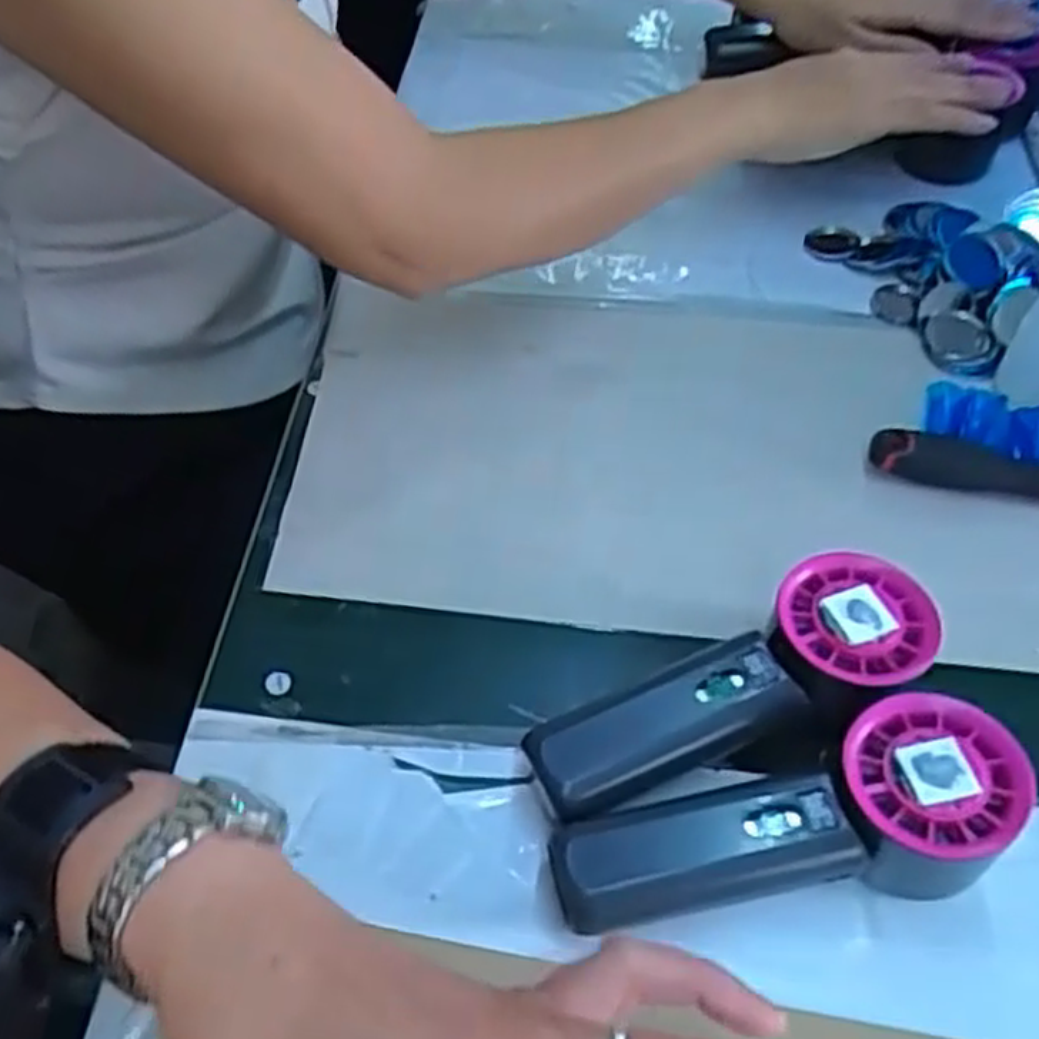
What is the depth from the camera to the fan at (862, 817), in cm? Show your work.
Edges: (548, 842), (1038, 790)
True size parallel to the image plane ≈ 17.1 cm
Apparent size = √((1038 - 548)² + (842 - 790)²) = 493 px
Focal length ≈ 1040 px
Distance = focal length × true size / apparent size = 1040 × 17.1 / 493 = 36.1 cm
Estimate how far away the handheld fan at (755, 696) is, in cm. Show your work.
Edges: (548, 807), (922, 585)
True size parallel to the image plane ≈ 16.4 cm
Apparent size = √((922 - 548)² + (807 - 585)²) = 435 px
Distance = focal length × true size / apparent size = 1040 × 16.4 / 435 = 39.2 cm
